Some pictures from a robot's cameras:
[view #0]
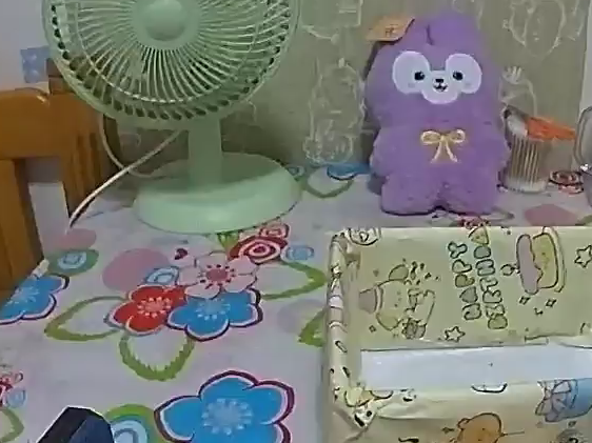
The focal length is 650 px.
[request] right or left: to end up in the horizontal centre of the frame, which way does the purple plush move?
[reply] left
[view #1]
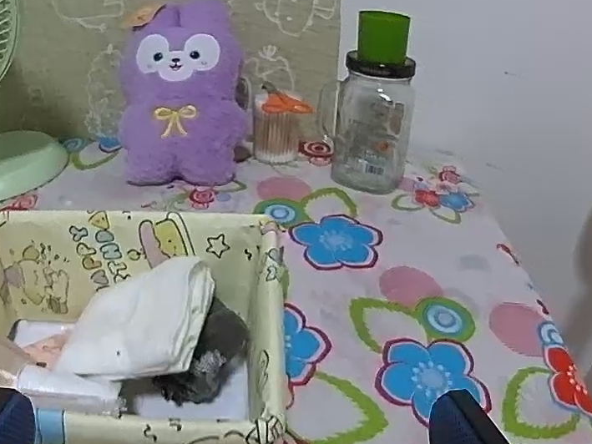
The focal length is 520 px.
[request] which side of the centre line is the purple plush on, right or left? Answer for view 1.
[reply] left
